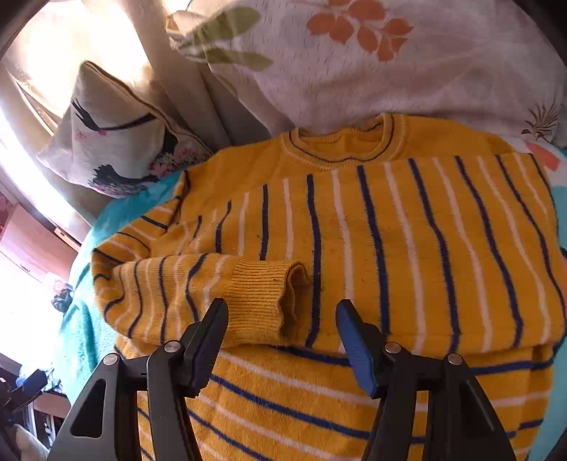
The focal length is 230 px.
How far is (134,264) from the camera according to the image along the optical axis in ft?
0.620

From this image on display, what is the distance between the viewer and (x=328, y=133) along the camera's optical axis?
245 millimetres

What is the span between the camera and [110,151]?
0.255 m

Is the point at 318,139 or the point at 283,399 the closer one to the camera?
the point at 283,399

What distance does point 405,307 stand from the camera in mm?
111

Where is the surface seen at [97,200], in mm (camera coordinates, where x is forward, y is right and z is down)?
(516, -576, -103)

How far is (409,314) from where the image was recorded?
107 mm

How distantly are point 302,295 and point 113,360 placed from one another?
0.116 m

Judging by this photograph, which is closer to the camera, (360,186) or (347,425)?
(347,425)

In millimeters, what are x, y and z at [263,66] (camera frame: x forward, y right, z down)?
(178, -20, -163)

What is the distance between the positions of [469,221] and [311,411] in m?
0.158

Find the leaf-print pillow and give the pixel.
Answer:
(394, 57)

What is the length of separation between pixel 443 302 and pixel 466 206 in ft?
0.230

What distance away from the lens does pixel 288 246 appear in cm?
16.9

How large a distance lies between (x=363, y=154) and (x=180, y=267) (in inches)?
7.49

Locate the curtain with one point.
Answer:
[113,38]

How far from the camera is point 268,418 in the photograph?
4.16 inches

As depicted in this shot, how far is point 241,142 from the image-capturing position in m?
0.366

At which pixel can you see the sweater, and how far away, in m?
(394, 247), 0.131 m

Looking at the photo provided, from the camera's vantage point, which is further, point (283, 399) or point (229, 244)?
point (229, 244)
